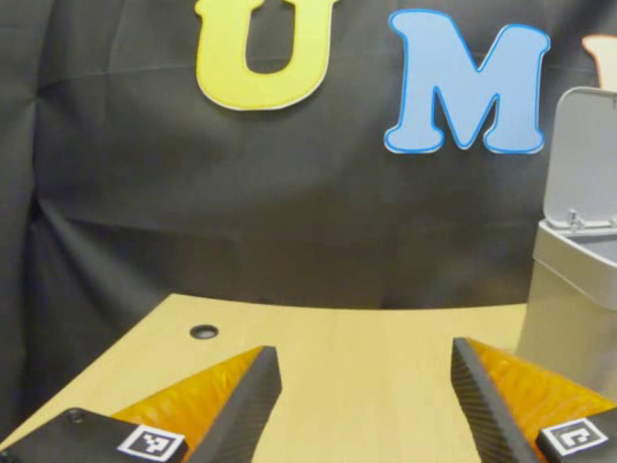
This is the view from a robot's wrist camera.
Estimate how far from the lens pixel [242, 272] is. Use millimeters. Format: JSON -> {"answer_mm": 823}
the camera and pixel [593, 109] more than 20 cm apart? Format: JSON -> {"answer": true}
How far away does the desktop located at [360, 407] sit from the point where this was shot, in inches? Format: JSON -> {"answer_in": 18.9}
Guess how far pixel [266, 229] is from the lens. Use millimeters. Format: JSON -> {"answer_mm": 787}
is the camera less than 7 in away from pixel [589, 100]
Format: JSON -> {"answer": false}
